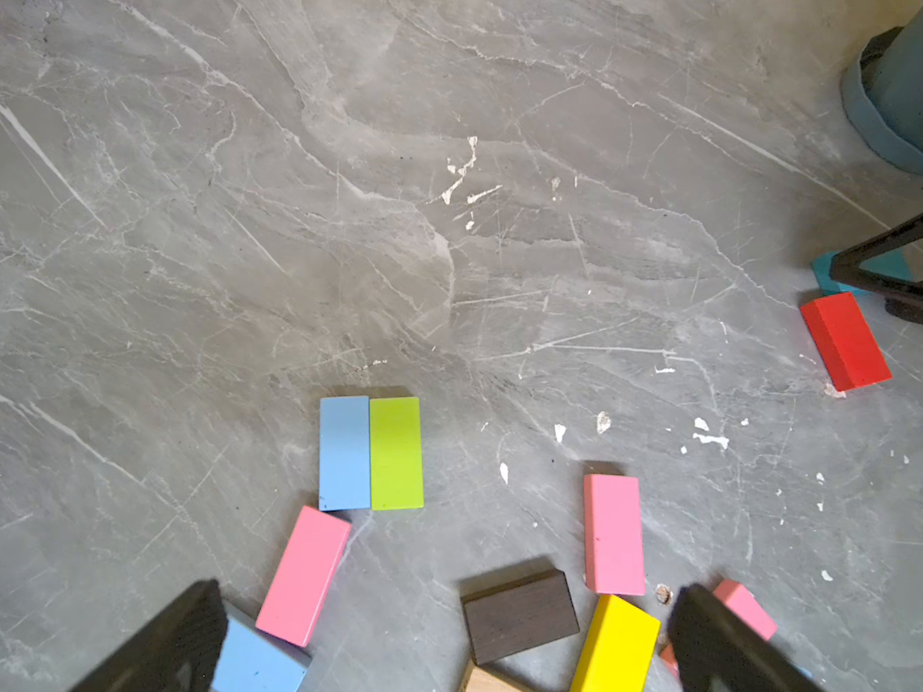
If you spun the picture half a turn, which of the green block @ column 396, row 414 or the pink block @ column 295, row 599 would sit lower in the frame?
[a] the pink block [b] the green block
[b] the green block
If x increases rightward in the image, is the image x of the yellow block @ column 606, row 682 minus the image x of the light blue block @ column 263, row 665 positive or negative?
[a] positive [b] negative
[a] positive
Which direction, left or right, would the light blue block @ column 263, row 665 travel in this view if relocated farther from the gripper on the same side?
[a] right [b] left
[b] left
Which vertical edge of the picture, right or left, is furthest from the yellow block @ column 606, row 682?
[a] left [b] right
[a] left
